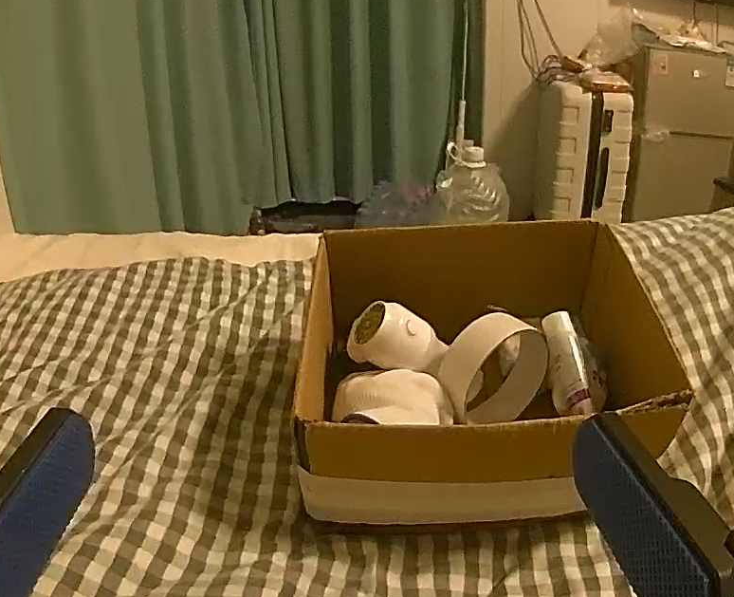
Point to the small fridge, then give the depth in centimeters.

(683, 132), 177.1 centimeters

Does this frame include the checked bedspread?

yes

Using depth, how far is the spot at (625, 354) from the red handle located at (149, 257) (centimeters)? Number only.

not visible

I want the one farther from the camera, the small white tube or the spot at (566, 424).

small white tube

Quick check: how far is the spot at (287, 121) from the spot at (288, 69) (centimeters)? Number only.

21.4

